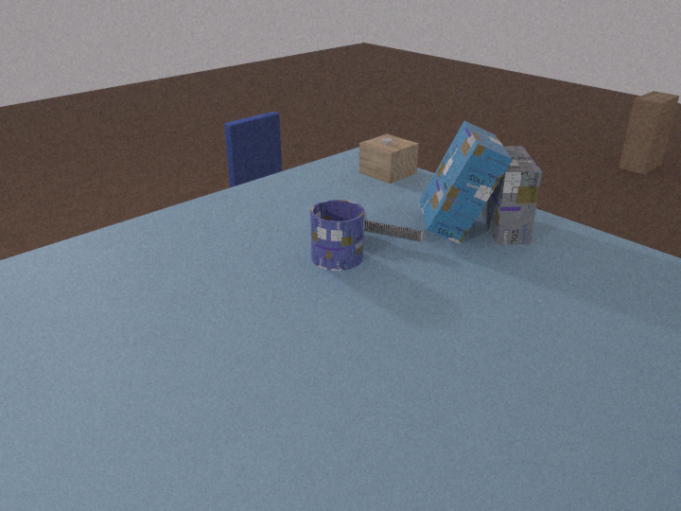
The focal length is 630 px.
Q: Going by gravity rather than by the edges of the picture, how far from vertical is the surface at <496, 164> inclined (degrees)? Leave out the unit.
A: 0
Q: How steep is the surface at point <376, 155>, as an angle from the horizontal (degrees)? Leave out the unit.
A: 90
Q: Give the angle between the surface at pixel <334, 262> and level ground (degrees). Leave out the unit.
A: 90
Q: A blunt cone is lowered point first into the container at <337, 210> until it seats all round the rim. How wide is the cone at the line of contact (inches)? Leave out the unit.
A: 2.3
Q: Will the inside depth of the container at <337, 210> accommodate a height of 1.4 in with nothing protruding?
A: yes
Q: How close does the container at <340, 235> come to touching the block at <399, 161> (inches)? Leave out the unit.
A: 8.9
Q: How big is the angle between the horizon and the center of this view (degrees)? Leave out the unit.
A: 29
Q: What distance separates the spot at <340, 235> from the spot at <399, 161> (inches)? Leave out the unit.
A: 12.1
